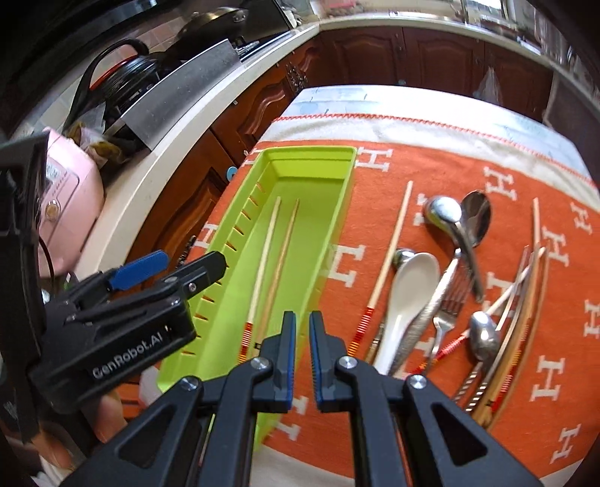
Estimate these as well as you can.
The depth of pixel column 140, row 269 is 155 millimeters.
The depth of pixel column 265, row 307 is 218 millimeters.
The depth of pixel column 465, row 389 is 130 millimeters.
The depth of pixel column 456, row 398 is 128 millimeters.
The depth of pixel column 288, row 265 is 231 millimeters.
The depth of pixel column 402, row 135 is 267 millimeters.
